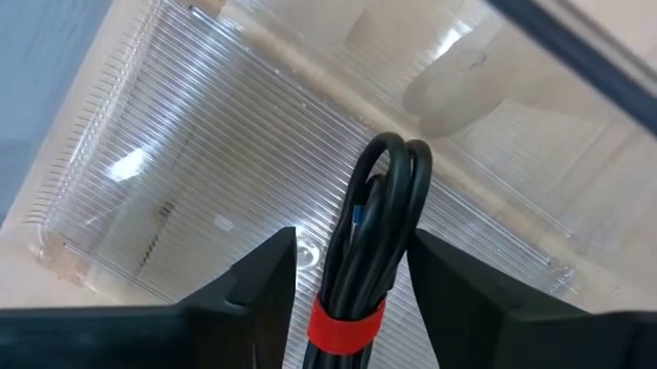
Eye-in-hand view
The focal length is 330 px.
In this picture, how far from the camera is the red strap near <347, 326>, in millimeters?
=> 105
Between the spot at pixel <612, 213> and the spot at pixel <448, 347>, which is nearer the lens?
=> spot at pixel <448, 347>
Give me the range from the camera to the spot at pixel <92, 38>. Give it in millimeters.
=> 127
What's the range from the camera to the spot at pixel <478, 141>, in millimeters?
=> 126
